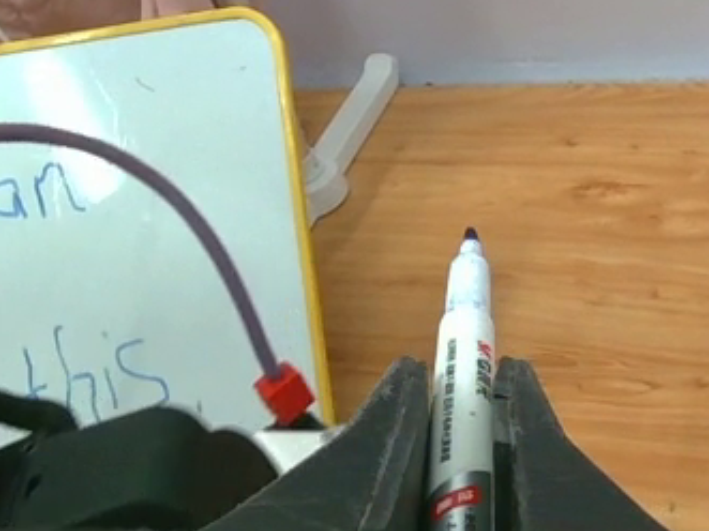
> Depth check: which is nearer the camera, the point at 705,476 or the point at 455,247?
The point at 705,476.
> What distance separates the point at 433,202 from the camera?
28.9 inches.
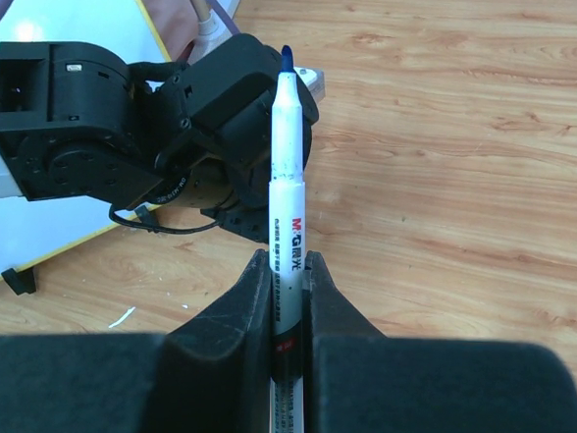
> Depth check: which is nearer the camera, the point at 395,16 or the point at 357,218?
The point at 357,218.
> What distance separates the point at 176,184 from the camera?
10.5 inches.
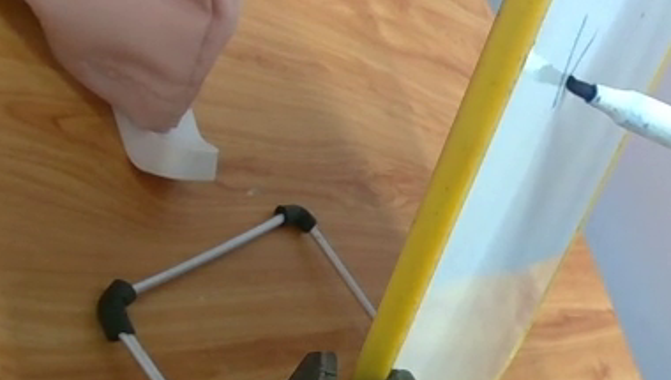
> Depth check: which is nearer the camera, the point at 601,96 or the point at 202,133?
The point at 601,96.
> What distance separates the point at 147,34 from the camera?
12.3 inches.
